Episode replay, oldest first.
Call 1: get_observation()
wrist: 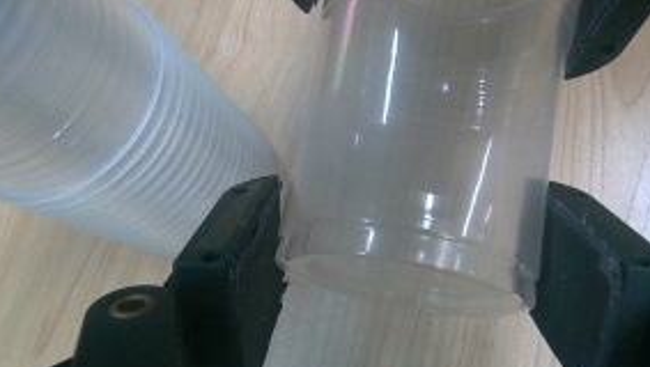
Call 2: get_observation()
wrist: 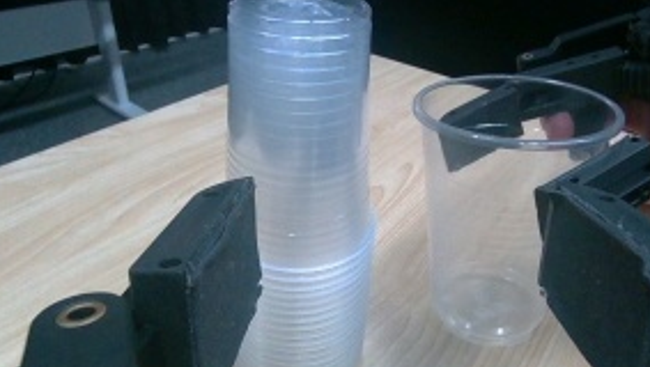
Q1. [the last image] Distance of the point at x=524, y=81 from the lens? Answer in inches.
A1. 8.0 inches.

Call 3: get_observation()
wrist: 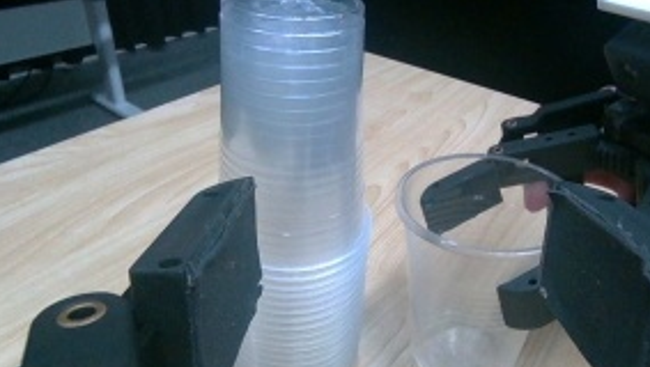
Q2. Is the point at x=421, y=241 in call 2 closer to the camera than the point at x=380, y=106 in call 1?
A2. No.

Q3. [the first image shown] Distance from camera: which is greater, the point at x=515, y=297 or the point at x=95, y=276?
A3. The point at x=95, y=276.

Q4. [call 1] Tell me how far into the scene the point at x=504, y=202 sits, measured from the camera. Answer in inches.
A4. 3.1 inches.

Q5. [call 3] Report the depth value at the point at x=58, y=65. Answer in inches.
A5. 81.6 inches.

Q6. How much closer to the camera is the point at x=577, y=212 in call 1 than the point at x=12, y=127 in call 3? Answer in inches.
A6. 64.1 inches.

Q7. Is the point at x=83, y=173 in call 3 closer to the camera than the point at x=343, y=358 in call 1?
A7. No.

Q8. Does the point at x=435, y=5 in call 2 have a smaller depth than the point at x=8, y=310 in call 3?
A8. No.

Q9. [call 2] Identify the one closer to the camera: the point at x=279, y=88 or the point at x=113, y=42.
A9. The point at x=279, y=88.

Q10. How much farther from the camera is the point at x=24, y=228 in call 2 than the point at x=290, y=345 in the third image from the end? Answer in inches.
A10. 6.3 inches.

